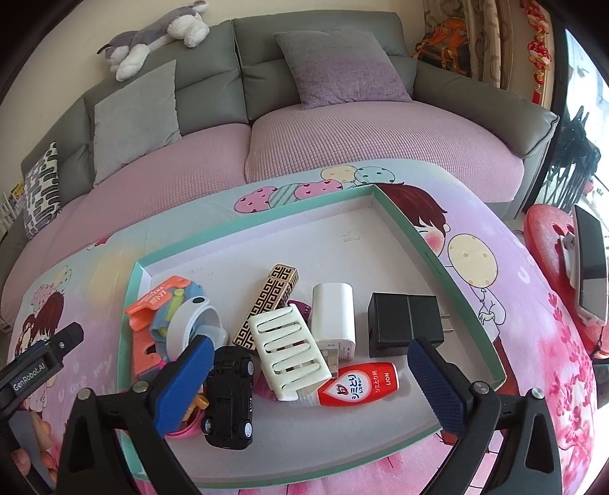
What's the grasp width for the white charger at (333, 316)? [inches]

Looks like 1.0 inches.

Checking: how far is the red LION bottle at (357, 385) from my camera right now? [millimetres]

It's 132 millimetres away.

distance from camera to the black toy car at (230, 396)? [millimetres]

Approximately 131 millimetres.

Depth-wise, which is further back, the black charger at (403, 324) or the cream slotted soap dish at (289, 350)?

The more distant is the black charger.

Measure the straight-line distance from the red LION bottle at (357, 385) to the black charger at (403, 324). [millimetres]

Roughly 50 millimetres.

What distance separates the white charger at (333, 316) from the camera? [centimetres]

It's 13.9 centimetres away.

